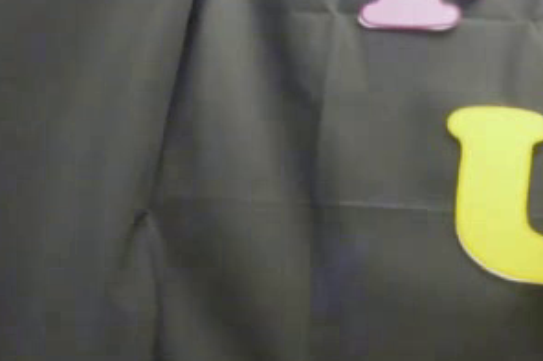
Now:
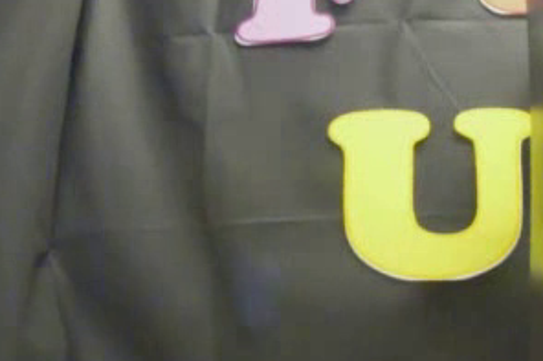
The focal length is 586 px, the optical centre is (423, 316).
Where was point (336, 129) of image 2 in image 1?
[455, 121]
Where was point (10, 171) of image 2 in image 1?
[116, 129]
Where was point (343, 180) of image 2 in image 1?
[458, 174]
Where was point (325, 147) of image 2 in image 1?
[442, 139]
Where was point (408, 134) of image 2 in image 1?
[528, 135]
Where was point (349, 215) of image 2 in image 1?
[461, 209]
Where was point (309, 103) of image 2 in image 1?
[428, 93]
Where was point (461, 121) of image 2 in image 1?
out of view
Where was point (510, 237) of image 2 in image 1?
out of view
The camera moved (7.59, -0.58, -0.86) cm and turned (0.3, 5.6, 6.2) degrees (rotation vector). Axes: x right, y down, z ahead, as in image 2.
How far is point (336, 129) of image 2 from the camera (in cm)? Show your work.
In image 1: (455, 121)
Lens distortion: too large to triangulate
Estimated depth ≈ 101.1 cm
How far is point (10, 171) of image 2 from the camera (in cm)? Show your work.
In image 1: (116, 129)
Lens distortion: too large to triangulate
Estimated depth ≈ 76.3 cm
